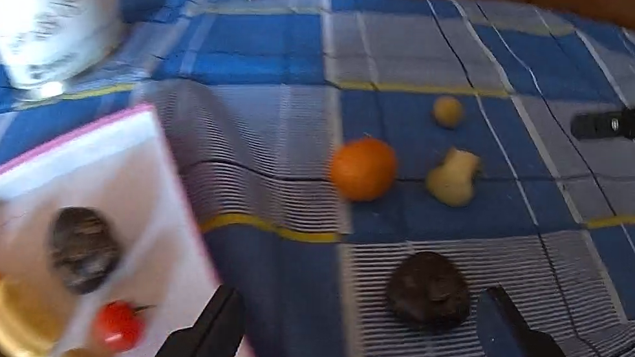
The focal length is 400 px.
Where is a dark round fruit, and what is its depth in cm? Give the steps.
Position in the image: (429, 299)
Edges: (398, 320), (459, 269)
Size in the image = √((459 - 398)² + (320 - 269)²) = 80 px
Real size ≈ 4.1 cm
Distance = focal length × real size / size in the image = 400 × 4.1 / 80 = 20.5 cm
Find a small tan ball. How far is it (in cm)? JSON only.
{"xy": [448, 111], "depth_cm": 30.9}
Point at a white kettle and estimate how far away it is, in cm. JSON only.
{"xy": [52, 11], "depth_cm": 26.1}
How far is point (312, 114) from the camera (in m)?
0.310
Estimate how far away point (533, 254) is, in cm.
23.9
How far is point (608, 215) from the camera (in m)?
0.266
